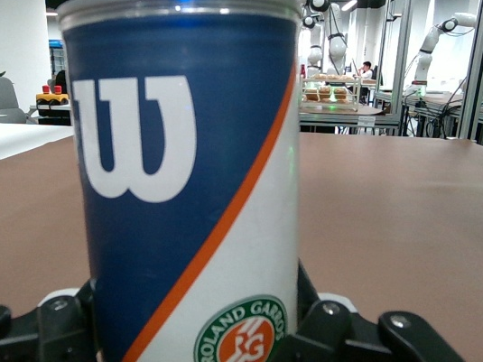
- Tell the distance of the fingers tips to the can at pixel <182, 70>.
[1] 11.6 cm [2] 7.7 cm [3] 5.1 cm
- 1
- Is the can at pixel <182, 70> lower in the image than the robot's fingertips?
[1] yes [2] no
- 2
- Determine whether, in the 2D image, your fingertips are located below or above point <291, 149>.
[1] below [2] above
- 1
